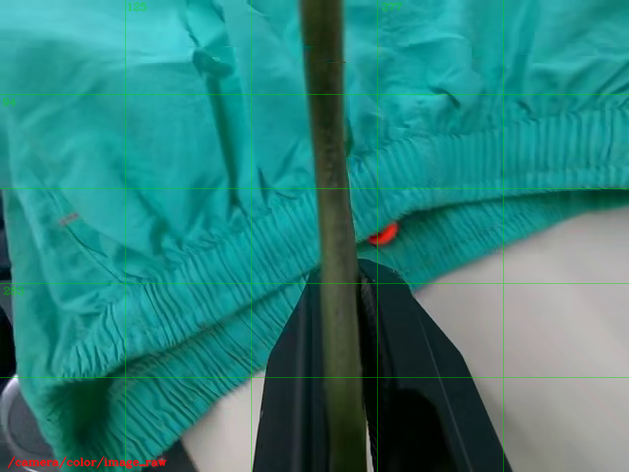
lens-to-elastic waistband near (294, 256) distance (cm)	12
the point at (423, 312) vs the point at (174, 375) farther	point at (174, 375)
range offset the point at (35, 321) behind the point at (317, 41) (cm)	5
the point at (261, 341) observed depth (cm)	12
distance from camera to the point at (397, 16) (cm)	12
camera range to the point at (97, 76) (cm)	13
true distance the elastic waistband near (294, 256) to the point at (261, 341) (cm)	3
